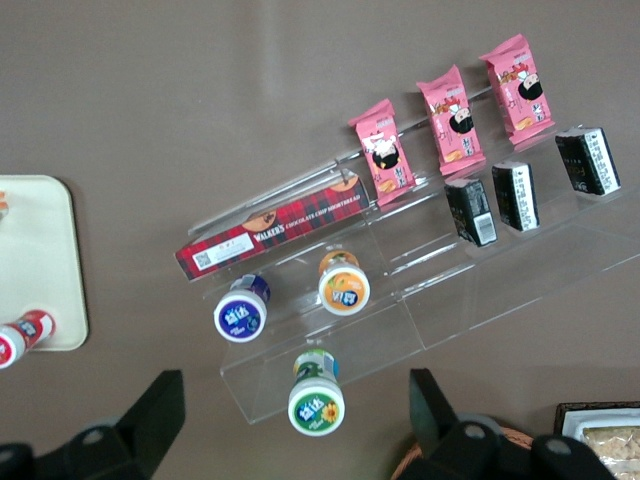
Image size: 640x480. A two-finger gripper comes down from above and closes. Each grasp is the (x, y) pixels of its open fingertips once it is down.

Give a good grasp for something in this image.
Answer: [[213, 293], [274, 322]]

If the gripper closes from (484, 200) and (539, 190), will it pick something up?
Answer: Yes

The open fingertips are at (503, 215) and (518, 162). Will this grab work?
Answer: No

